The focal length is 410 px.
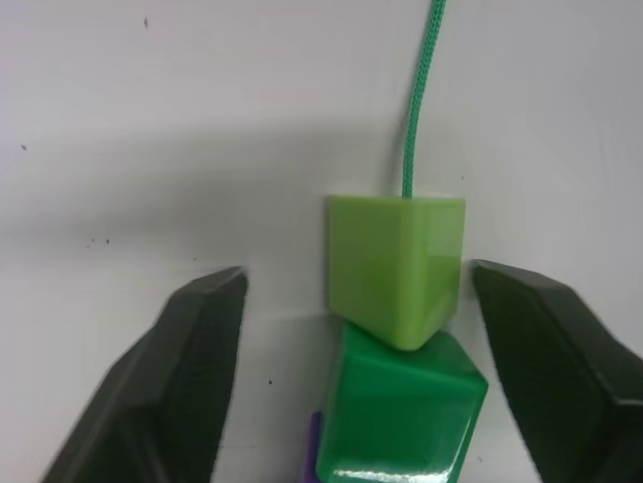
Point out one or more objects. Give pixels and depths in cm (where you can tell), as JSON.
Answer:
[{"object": "purple block", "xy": [309, 467]}, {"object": "dark green block", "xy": [402, 422], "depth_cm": 8.2}]

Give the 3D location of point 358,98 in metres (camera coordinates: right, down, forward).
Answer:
(0.009, -0.036, 0.102)

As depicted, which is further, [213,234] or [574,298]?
[213,234]

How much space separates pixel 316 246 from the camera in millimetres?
109

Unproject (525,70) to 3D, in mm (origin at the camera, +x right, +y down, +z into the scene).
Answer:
(51, -42, 99)

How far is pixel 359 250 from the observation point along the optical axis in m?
0.09

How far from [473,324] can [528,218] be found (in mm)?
31

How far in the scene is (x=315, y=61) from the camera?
102 millimetres

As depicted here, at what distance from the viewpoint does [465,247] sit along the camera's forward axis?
106 millimetres

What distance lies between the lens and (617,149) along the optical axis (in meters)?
0.10

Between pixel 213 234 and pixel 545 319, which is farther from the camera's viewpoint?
pixel 213 234

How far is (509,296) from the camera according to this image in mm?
83

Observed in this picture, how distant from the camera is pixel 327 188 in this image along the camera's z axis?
4.17 inches

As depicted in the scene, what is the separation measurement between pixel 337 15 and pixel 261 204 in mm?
51

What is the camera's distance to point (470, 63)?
0.10 meters

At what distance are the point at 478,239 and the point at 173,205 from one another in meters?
0.08

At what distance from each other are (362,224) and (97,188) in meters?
0.07
